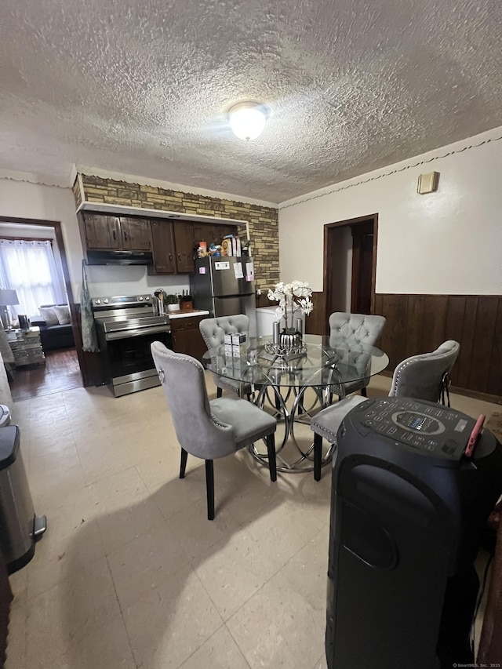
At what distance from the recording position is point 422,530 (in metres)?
0.58

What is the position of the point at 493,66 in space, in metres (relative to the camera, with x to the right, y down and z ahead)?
(1.55, -1.71, 1.74)

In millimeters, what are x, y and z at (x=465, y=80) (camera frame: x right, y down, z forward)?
(1463, -1733, 1866)

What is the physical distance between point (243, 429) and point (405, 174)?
3.43 m

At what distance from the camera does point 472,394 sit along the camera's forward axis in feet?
9.81

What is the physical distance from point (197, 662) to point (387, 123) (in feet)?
11.8

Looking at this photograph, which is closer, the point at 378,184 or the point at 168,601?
the point at 168,601

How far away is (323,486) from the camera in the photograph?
1.79 m

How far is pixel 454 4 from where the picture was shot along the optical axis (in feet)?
4.42

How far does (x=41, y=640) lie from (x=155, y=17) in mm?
2808

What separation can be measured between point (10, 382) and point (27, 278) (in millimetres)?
3710

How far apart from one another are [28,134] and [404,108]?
3.15 metres

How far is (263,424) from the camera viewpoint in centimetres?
167

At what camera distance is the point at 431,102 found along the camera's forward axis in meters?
2.11

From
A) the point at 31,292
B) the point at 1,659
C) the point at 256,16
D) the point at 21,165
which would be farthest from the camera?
the point at 31,292

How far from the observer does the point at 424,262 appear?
319 centimetres

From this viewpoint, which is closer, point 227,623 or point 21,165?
point 227,623

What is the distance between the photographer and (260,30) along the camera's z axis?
1473 millimetres

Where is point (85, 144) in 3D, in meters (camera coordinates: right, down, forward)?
(-1.55, -1.78, 2.56)

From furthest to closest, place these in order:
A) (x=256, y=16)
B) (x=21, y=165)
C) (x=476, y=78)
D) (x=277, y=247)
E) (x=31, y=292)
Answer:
(x=31, y=292), (x=277, y=247), (x=21, y=165), (x=476, y=78), (x=256, y=16)

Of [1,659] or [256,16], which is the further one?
[256,16]

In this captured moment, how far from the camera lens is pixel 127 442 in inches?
93.0

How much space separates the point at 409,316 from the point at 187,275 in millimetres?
3217
